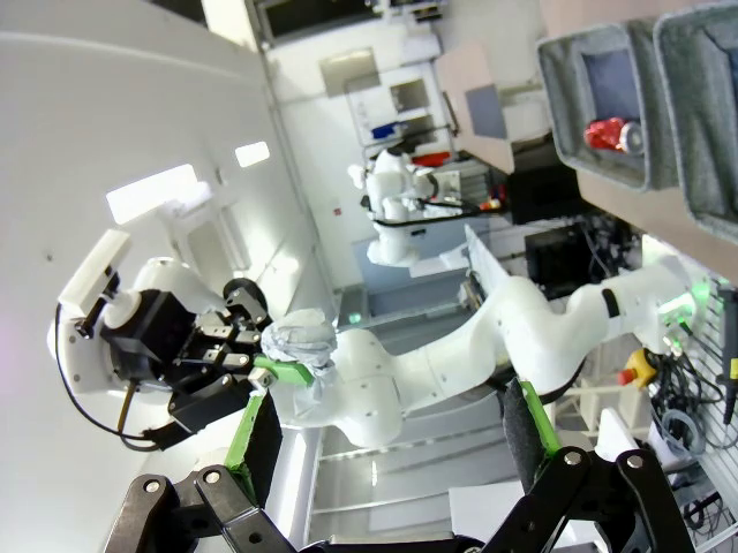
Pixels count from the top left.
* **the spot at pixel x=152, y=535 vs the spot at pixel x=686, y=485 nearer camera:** the spot at pixel x=152, y=535
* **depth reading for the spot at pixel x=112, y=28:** 201 centimetres
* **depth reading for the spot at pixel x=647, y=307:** 67 centimetres
